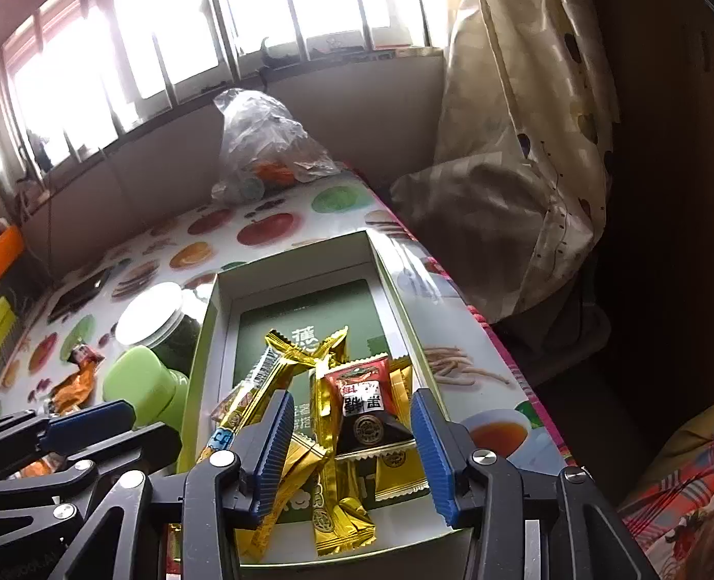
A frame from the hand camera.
Question: Find how much deeper the surface at [282, 113] is than the surface at [242, 396] in this image. Reply in plain English.
Answer: 10.8 in.

Question: Estimate depth: the open box near [207, 325]. Reply in plain English.
Answer: About 9.1 in.

Question: The small packet near [367, 397] — depth? Reply in plain English.
Answer: Roughly 5.6 in from the viewpoint.

Question: Estimate the distance that separates the open box near [207, 325] and the surface at [331, 304]. Reply in plain English.
Answer: Close to 4.1 in.

Question: Length of the straight line joining the surface at [393, 421] and the surface at [454, 428]? Reply in plain English.
Answer: I'd say 1.8 in.

Question: So is the surface at [454, 428] further from the camera than 2 in, would you say? Reply YES or NO.
Answer: YES.

Question: From this vantage point, how far off is the surface at [364, 285]? Reply in plain English.
Answer: Estimated at 10.6 in.

